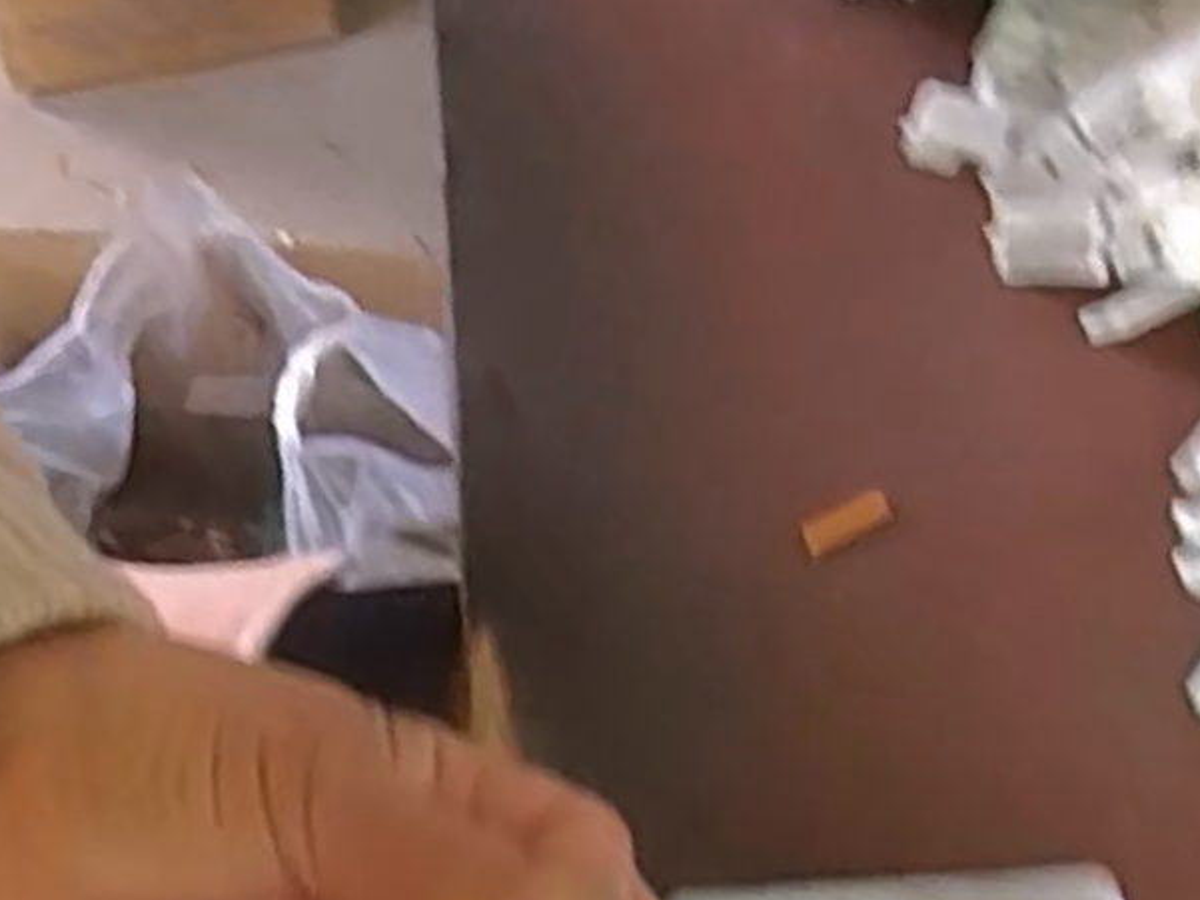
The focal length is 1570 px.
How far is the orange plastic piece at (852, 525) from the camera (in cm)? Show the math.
Opposite edges: (802, 545), (891, 502)
Actual span ≈ 2.3 cm
Span in the image = √((891 - 802)² + (545 - 502)²) = 99 px
Distance from the camera = focal length · actual span / span in the image = 1570 · 2.3 / 99 = 36.5 cm
